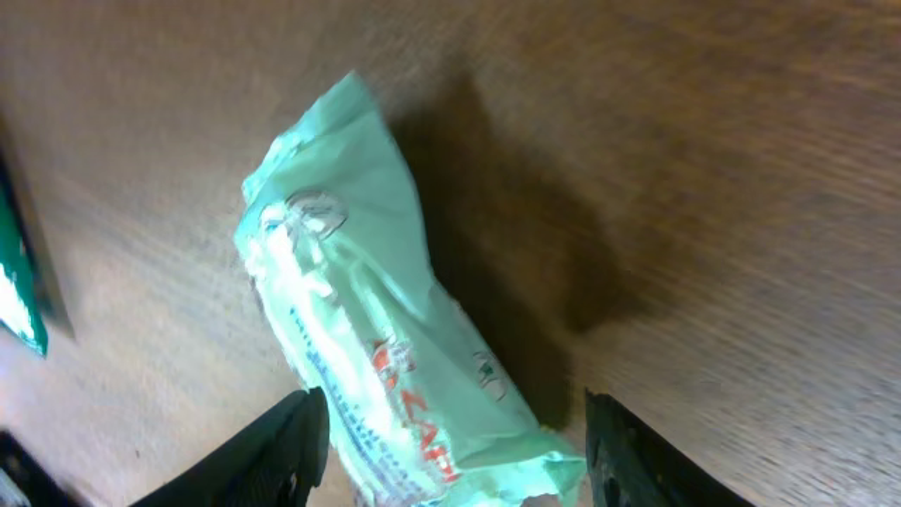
What three-part shift, in the hand's frame, reaches the mint-green pouch at pixel (442, 444)? I need it in inches.
Left by 0.0 inches, down by 0.4 inches and forward by 0.1 inches

